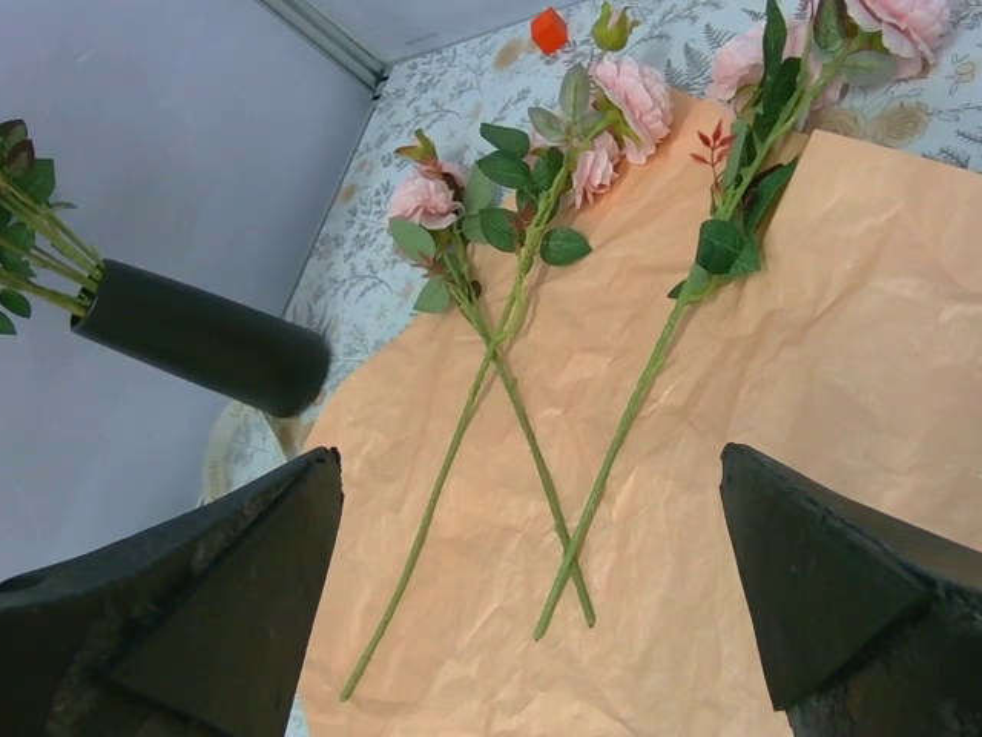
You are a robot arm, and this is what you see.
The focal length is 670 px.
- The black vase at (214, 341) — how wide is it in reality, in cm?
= 8.4
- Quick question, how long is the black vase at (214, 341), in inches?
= 8.4
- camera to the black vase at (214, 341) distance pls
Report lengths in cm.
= 60.6
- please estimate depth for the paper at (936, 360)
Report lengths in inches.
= 11.5
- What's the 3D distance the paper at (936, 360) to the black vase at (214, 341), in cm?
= 56.7
